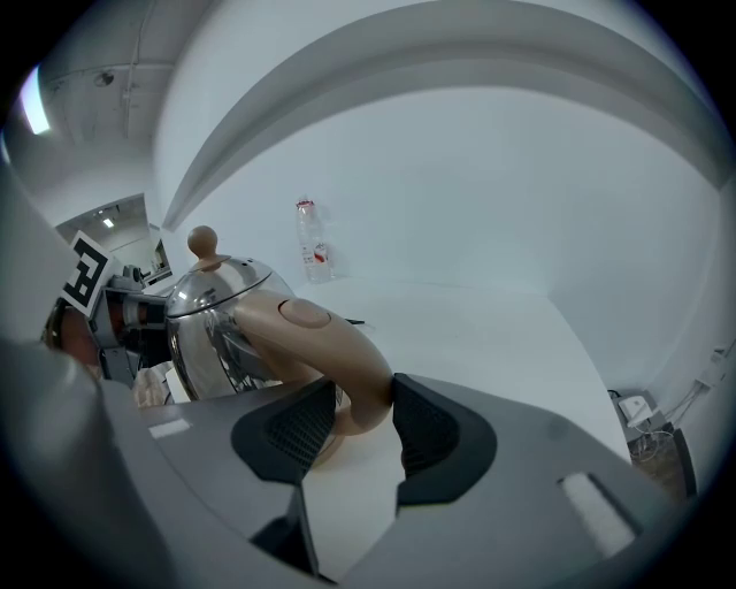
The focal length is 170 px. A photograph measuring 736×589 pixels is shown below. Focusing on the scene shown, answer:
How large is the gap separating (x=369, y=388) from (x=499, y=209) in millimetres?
486

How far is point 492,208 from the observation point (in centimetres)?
35.2

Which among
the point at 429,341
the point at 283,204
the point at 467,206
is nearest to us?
the point at 429,341

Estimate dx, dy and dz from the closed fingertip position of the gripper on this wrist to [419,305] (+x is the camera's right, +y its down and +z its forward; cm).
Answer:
(13.7, -1.7, 32.7)

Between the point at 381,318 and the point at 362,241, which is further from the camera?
the point at 362,241

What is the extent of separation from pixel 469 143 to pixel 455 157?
0.163 feet

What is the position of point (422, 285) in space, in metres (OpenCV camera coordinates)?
(0.163, -0.017, 0.508)

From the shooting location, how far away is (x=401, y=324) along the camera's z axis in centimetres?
38.6

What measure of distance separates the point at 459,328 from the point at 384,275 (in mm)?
296

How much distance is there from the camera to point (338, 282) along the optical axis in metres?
0.608

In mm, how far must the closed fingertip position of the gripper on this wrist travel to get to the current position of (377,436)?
174

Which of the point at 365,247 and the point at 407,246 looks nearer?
the point at 407,246

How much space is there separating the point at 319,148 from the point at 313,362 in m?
0.645

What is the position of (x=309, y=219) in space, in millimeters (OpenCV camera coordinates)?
(-210, -261, 582)

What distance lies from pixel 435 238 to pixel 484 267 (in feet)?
0.520

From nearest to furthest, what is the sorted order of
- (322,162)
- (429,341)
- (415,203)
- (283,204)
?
(429,341) → (415,203) → (322,162) → (283,204)

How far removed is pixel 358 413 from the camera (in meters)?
0.091

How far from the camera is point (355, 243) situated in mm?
563

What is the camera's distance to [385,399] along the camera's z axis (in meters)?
0.090

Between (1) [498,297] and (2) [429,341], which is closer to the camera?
(2) [429,341]

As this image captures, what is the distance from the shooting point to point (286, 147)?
50.2 centimetres

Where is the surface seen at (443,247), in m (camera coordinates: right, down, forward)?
(0.207, -0.121, 0.452)

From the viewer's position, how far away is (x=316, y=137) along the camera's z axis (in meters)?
0.446

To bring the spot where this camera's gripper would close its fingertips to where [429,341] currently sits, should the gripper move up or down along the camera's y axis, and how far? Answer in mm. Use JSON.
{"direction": "down", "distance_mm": 48}

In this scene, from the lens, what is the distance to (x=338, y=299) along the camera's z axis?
1.681 ft

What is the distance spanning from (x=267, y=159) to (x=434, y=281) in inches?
31.76

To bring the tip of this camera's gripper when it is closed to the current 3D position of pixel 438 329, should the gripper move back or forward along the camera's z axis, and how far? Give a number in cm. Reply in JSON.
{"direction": "forward", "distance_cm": 24.8}
